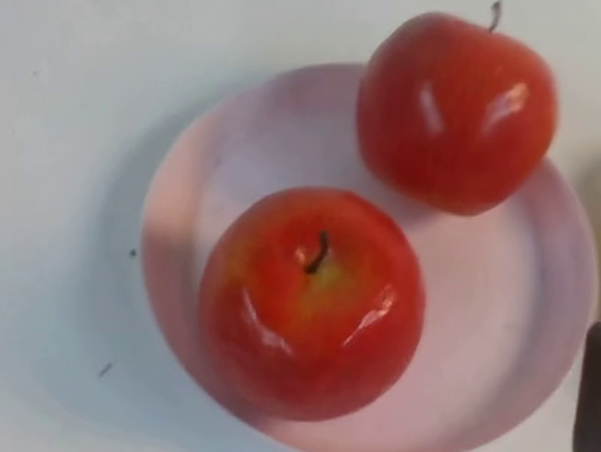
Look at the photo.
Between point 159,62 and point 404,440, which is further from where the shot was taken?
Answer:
point 159,62
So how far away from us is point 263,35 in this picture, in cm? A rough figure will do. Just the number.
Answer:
44
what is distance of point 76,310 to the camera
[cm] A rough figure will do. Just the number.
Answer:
36
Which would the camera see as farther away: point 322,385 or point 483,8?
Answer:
point 483,8
